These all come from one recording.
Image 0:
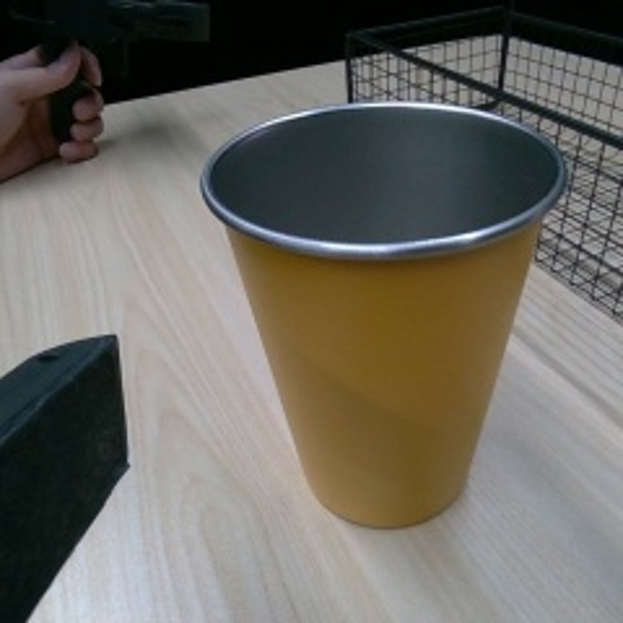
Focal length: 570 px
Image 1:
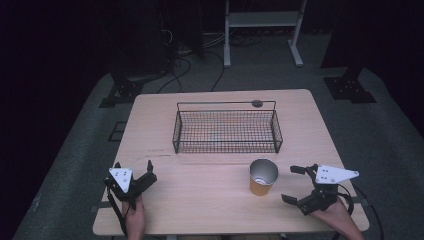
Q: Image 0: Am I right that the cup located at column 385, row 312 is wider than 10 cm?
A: no
